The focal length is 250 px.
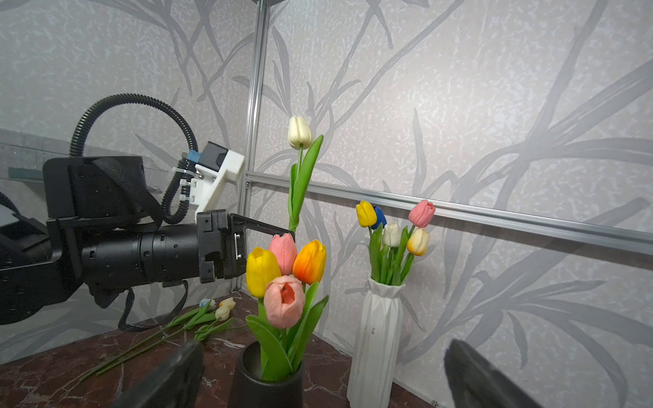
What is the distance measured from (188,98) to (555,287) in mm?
965

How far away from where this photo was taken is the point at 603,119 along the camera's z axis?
1.389 feet

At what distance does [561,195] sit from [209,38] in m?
0.95

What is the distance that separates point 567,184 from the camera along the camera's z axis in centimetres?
44.5

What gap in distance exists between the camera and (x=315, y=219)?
0.75 m

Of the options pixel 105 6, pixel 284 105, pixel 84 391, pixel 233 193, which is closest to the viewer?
pixel 84 391

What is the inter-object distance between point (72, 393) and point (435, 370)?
2.295ft

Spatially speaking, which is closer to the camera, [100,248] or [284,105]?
[100,248]

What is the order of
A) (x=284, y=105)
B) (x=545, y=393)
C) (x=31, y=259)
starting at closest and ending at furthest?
1. (x=31, y=259)
2. (x=545, y=393)
3. (x=284, y=105)

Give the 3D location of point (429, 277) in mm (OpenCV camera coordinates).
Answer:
(237, 159, 569)

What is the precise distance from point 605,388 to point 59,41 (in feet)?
3.88

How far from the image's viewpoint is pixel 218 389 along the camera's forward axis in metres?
0.46

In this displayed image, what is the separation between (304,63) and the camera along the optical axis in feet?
2.57

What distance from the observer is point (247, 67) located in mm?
867

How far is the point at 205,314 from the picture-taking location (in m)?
0.67

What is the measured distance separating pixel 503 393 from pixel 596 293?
548 millimetres

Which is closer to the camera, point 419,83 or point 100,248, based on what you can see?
point 100,248

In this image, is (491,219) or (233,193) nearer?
(491,219)

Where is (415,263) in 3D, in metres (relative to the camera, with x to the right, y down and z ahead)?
(0.210, 0.133, 0.588)

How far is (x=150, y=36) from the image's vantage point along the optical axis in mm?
631

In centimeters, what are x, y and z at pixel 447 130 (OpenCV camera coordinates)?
(26.7, -15.0, 55.5)

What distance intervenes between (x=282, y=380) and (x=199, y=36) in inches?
33.80

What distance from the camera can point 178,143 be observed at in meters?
0.72
